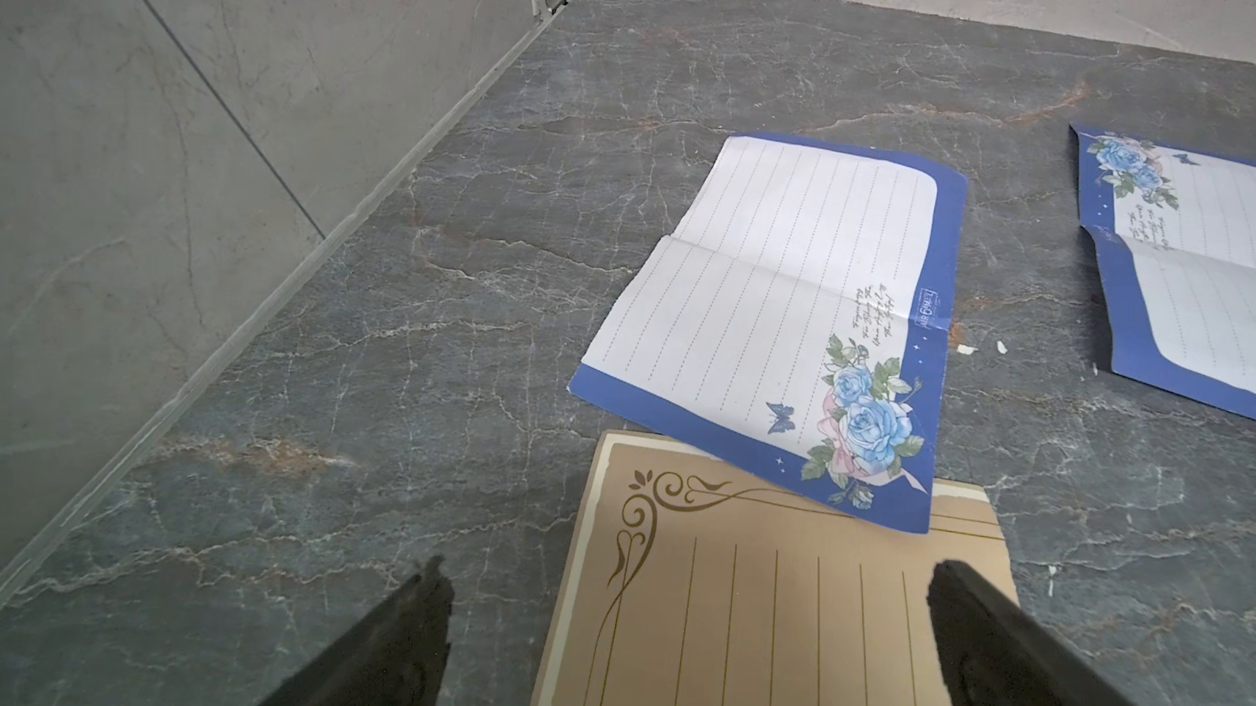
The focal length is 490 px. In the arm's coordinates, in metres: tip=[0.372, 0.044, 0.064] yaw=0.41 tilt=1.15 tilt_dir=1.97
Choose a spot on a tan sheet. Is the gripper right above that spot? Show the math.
Tan sheet: pixel (743, 647)
Where the gripper would land: (689, 640)
Gap right in the image ≈ 0.015 m
Gap up in the image ≈ -0.001 m
Image right, in the arm's axes = (cos(yaw), sin(yaw)) = (cos(0.41), sin(0.41)) = (0.917, 0.399)
Image up, in the arm's axes = (-sin(yaw), cos(yaw)) = (-0.399, 0.917)
Move = gap right × image right + gap up × image up = 0.015 × (0.917, 0.399) + (-0.001) × (-0.399, 0.917) = (0.014, 0.005) m
New position = tip + move = (0.372, 0.044) + (0.014, 0.005) = (0.386, 0.049) m
Length of the move = √(0.014² + 0.005²) = 0.015 m
Lined up (within 0.02 m)? 0.015 < 0.02, so yes
